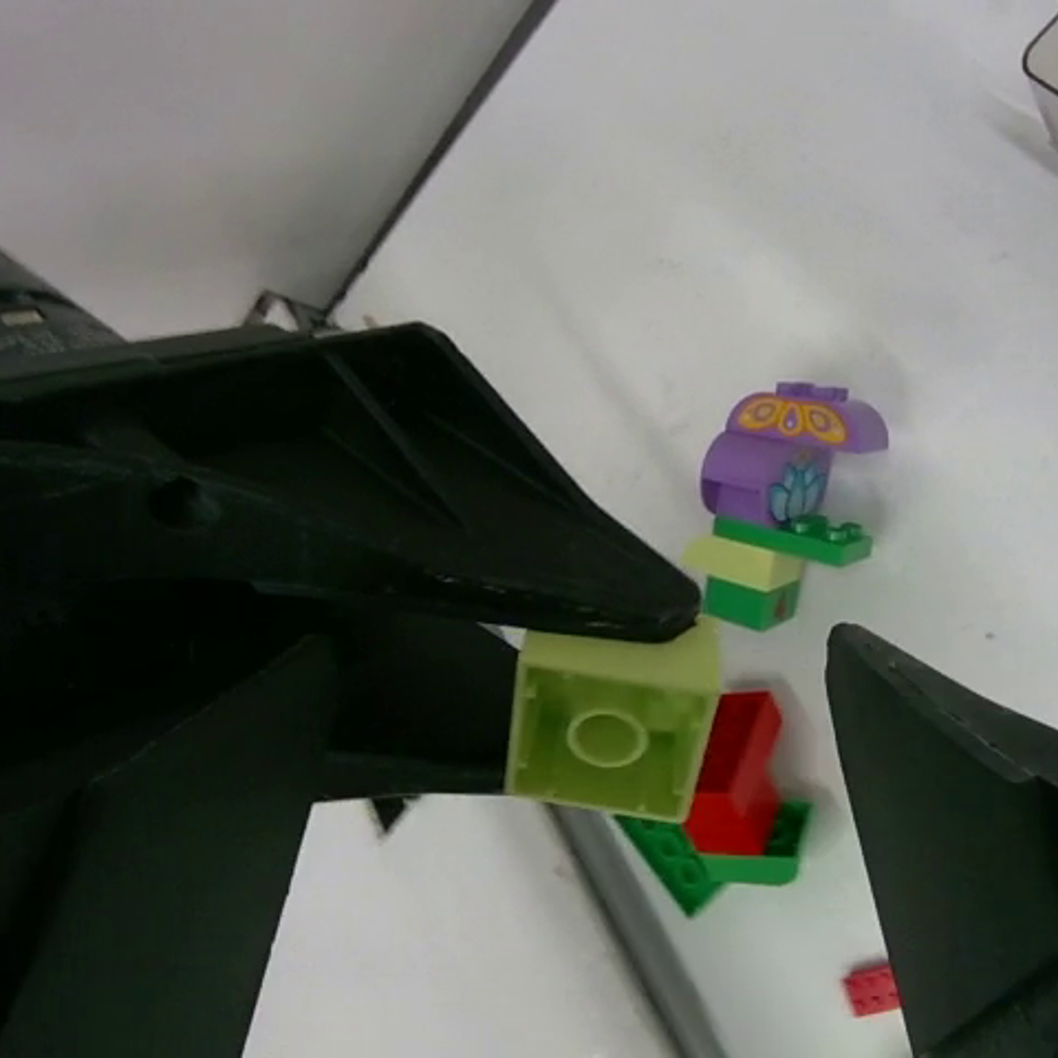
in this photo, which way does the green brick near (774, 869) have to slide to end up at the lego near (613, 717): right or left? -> left
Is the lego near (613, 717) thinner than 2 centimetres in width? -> no
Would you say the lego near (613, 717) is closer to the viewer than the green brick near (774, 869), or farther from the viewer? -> closer
